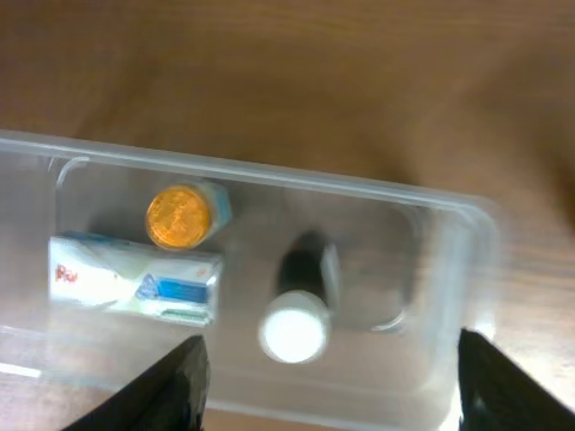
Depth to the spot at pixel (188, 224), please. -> 0.248 m
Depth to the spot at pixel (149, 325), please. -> 0.329 m
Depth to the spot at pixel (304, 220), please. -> 0.293 m
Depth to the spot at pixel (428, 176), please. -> 0.274 m
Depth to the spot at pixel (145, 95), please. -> 0.295 m
